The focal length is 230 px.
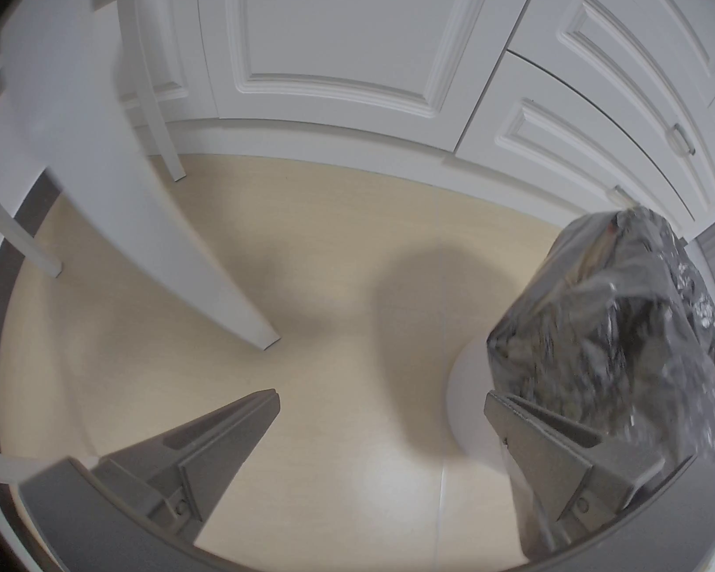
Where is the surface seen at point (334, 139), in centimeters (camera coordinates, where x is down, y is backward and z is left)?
(-24.6, -34.3, 4.4)

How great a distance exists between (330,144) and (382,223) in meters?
0.168

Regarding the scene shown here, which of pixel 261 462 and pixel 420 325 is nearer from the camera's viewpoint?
pixel 261 462

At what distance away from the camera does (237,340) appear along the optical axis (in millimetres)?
253

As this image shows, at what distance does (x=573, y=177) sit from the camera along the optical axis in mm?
286

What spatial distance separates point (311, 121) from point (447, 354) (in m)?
0.398

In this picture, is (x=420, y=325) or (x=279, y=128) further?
(x=279, y=128)

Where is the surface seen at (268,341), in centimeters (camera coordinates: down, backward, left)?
(6.0, -23.9, 9.7)

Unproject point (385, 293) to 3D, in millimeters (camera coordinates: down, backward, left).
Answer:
(10, -298, -37)

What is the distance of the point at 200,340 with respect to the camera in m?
0.247

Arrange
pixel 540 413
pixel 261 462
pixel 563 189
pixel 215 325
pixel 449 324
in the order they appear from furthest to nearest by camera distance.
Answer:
pixel 563 189
pixel 449 324
pixel 215 325
pixel 261 462
pixel 540 413

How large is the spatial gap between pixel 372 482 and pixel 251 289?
0.884ft

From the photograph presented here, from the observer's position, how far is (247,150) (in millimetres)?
378

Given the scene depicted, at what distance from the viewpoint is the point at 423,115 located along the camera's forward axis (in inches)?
10.85

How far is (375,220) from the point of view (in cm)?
35.0

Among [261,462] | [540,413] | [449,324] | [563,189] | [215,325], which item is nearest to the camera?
[540,413]

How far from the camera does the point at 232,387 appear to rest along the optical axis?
0.755 ft

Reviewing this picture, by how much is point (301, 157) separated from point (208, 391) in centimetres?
39.6

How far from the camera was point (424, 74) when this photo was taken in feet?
0.724

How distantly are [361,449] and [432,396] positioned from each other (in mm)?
102

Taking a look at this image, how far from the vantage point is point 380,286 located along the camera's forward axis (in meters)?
0.302

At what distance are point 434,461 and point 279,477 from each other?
6.80 inches

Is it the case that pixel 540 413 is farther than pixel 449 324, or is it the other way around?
pixel 449 324
